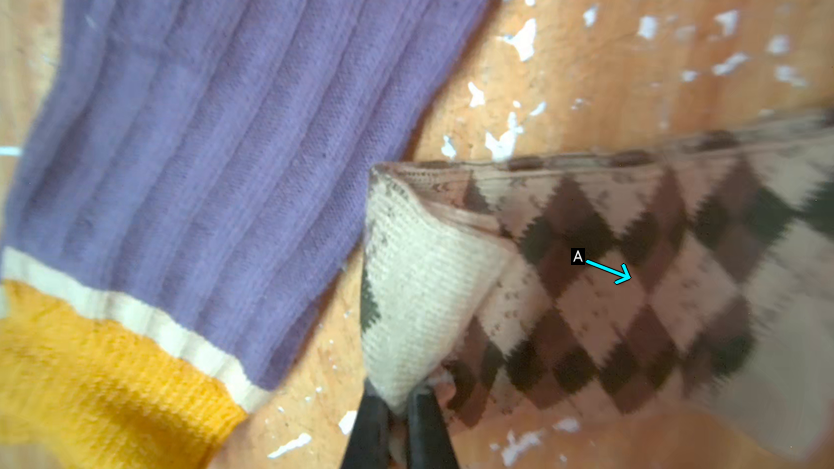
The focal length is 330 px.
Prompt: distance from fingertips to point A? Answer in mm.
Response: 78 millimetres

